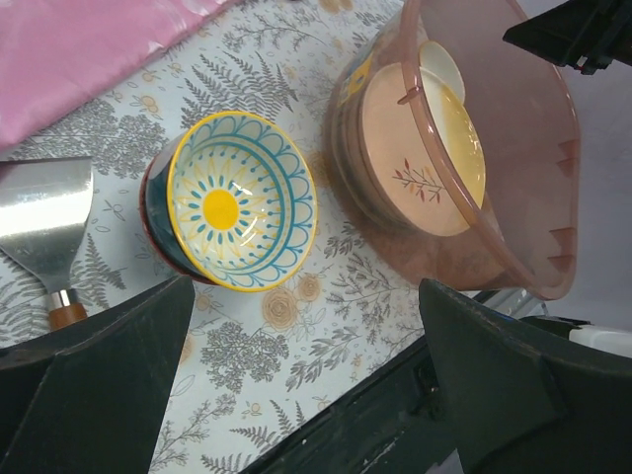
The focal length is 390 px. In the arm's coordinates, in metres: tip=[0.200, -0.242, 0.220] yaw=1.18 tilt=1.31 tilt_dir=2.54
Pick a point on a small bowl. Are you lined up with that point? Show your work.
Small bowl: pixel (242, 207)
Spot straight below the gripper: (146, 335)
Error right in the picture ≈ 0.042 m
Error up in the picture ≈ 0.098 m
Picture right, in the arm's axes = (cos(yaw), sin(yaw)) = (cos(1.18), sin(1.18)) = (0.381, 0.925)
Picture up, in the arm's axes = (-sin(yaw), cos(yaw)) = (-0.925, 0.381)
Move = error right × picture right + error up × picture up = 0.042 × (0.381, 0.925) + 0.098 × (-0.925, 0.381) = (-0.075, 0.076) m
Target = tip + move = (0.200, -0.242) + (-0.075, 0.076) = (0.125, -0.166) m
Length of the move = √((-0.075)² + 0.076²) = 0.107 m
Lined up (within 0.02 m)? 0.107 ≥ 0.02, so no
